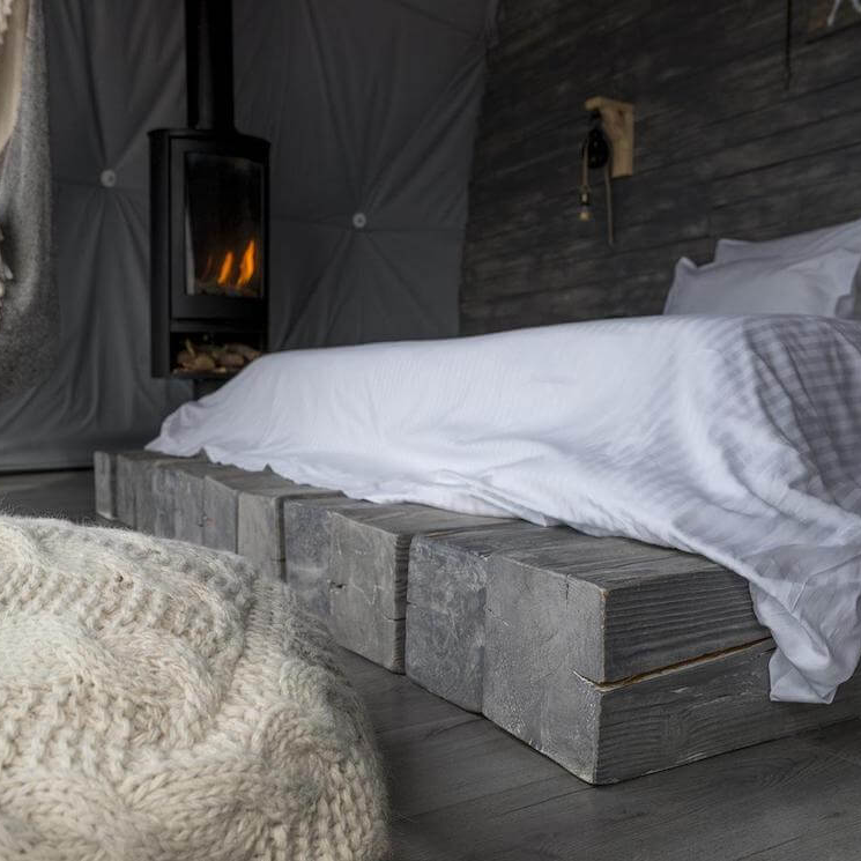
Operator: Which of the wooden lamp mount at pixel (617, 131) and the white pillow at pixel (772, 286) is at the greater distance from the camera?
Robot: the wooden lamp mount
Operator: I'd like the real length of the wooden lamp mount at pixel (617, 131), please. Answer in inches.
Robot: 10.2 inches
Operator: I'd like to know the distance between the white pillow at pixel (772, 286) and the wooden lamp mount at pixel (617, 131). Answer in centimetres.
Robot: 115.4 centimetres
